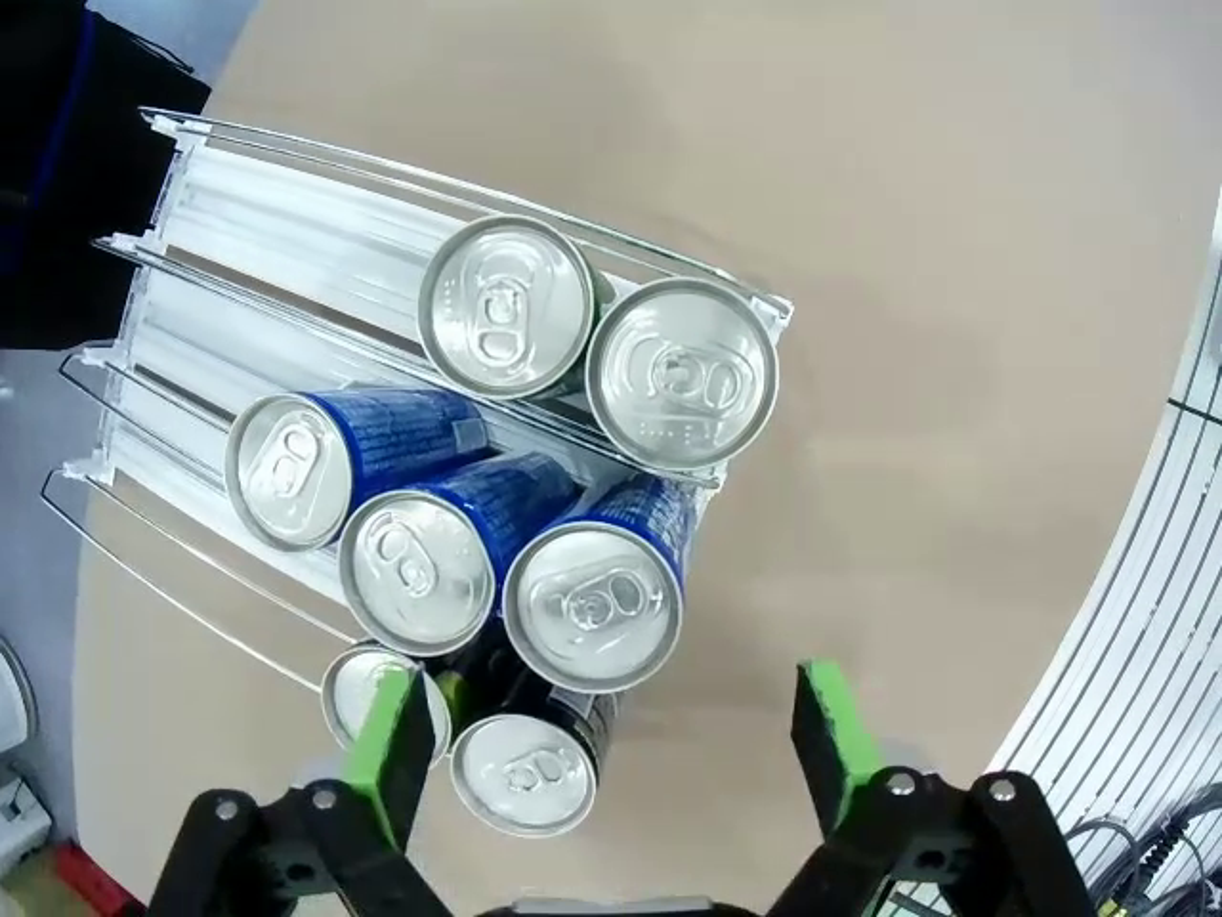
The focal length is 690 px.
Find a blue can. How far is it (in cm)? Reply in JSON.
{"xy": [596, 583], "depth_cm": 19.2}
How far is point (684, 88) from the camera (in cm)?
30.4
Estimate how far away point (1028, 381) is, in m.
0.30
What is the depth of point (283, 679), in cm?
37.6
